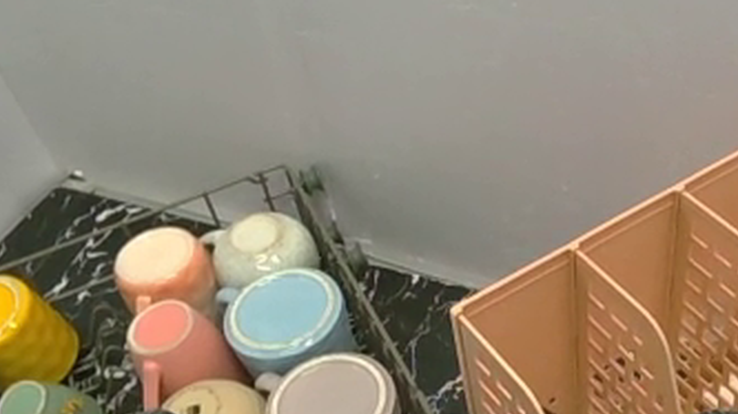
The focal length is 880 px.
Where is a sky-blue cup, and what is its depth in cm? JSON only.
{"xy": [287, 319], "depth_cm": 72.9}
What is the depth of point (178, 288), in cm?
77.8
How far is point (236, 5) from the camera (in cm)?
76.5
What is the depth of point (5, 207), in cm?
100.8
